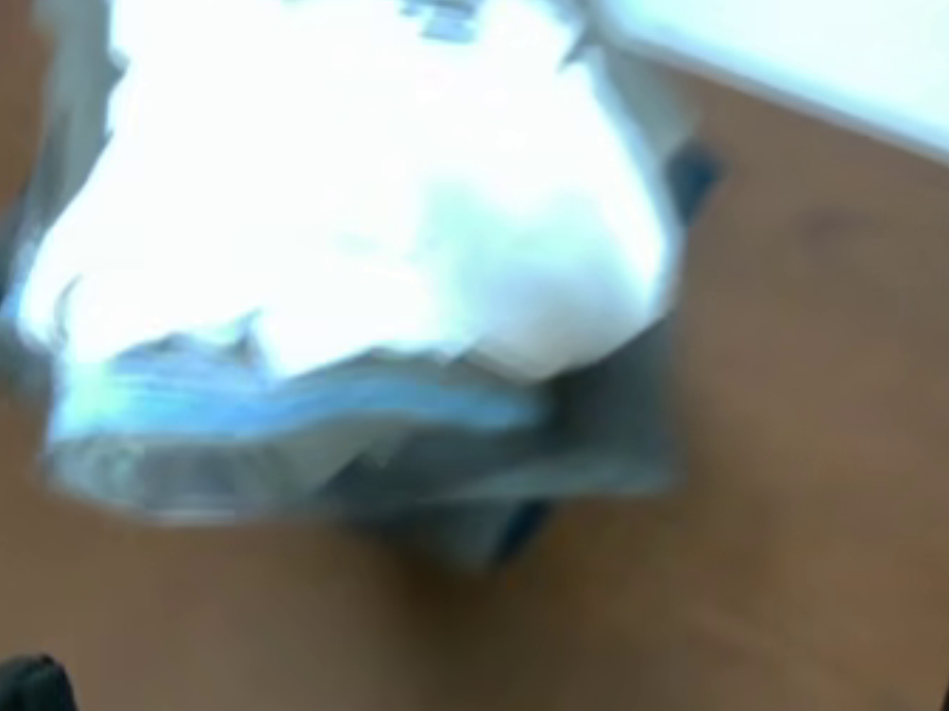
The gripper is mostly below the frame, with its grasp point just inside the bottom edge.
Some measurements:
Can you confirm the white cloth at (x=372, y=188) lies to the right of the end effector?
no
what is distance of the white cloth at (x=372, y=188) to the camera
Answer in centimetres.
35.6 centimeters
